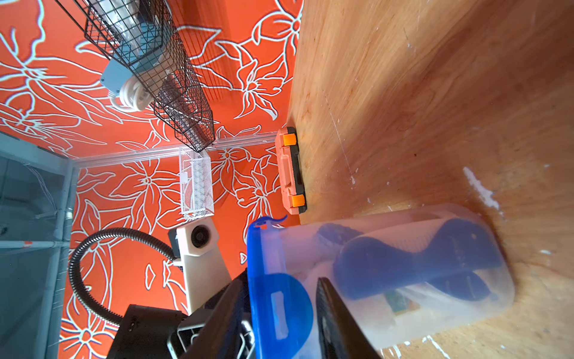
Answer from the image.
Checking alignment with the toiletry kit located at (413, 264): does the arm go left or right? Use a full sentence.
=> The toiletry kit located at (413, 264) is positioned to the gripper's right.
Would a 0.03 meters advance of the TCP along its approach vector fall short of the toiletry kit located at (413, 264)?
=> no
